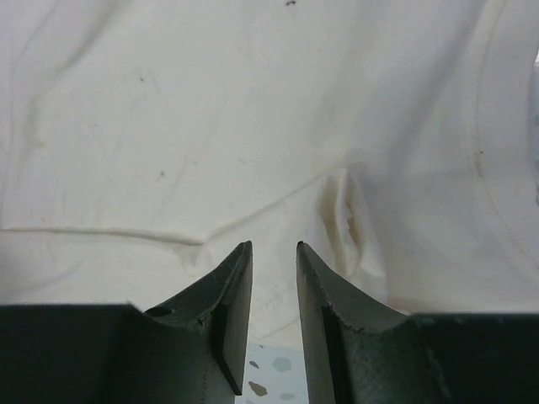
The depth of the cloth located at x=174, y=132 is twenty-six centimetres.
For the fingers to line up with the cloth located at x=174, y=132, the hand should shift eight centimetres to the left.
